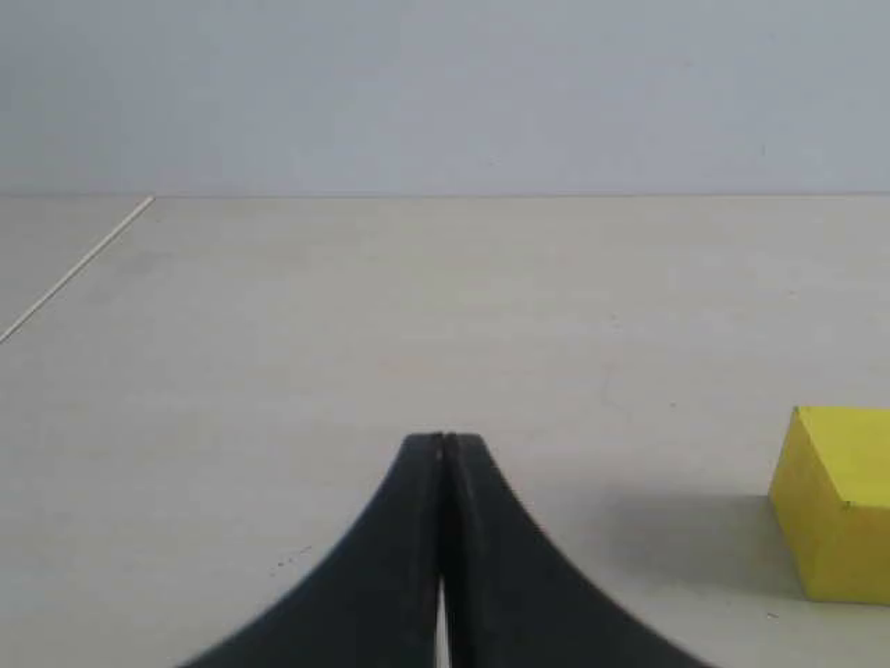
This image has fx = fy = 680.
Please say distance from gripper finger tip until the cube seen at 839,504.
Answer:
approx 22 cm
